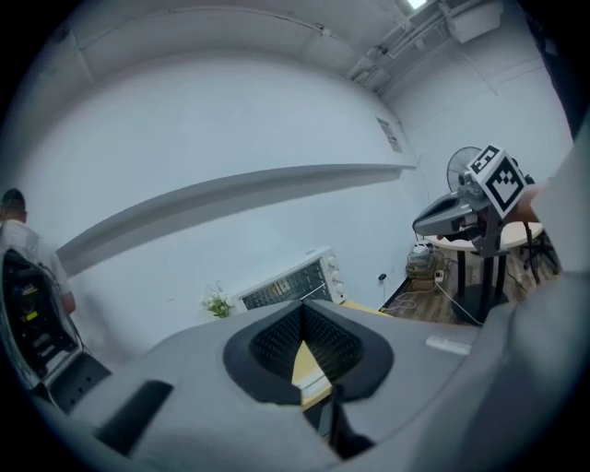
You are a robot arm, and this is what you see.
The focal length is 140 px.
(1) Is pixel [385, 275] or pixel [198, 179] the nearer one?
Solution: pixel [198, 179]
(2) Is pixel [227, 239] or pixel [374, 187] the nearer one?
Solution: pixel [227, 239]
(3) Is pixel [243, 225] or pixel [421, 218] the nearer one?
Solution: pixel [421, 218]
(4) Say how far pixel [374, 187] is from pixel [181, 274].
Solution: 180.3 centimeters
(5) distance camera pixel [181, 274]
Solution: 60.9 centimeters
(6) What's the spatial distance between pixel [421, 218] and pixel [227, 239]?
Solution: 82.2 centimeters
(7) Let me check the distance from pixel [385, 275] to pixel [198, 179].
Solution: 169.0 centimeters
